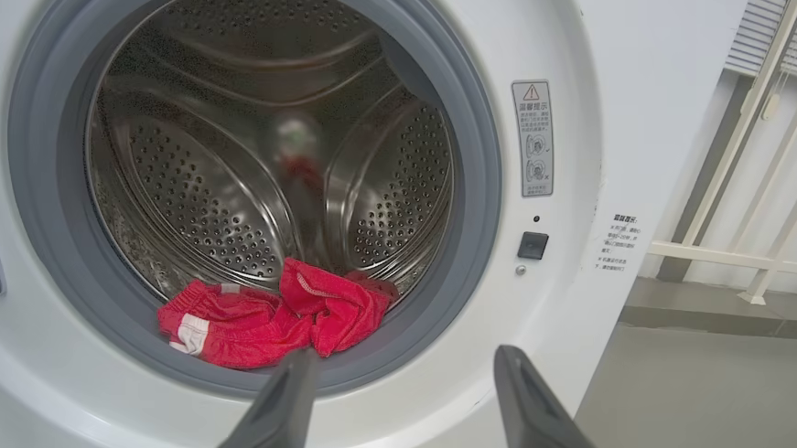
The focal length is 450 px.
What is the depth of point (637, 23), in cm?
27.1
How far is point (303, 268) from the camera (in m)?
0.420
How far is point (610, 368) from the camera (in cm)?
104.2
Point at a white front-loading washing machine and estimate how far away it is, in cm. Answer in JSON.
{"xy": [507, 49], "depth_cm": 28.0}
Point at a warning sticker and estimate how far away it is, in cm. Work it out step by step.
Position in the image: (532, 90)
Opposite edges: (529, 82), (541, 195)
Size in pixels = sqrt((541 - 529)**2 + (195 - 82)**2) = 114 px
Actual size ~ 7.9 cm
Depth = focal length * actual size / size in pixels = 450 * 7.9 / 114 = 31.2 cm
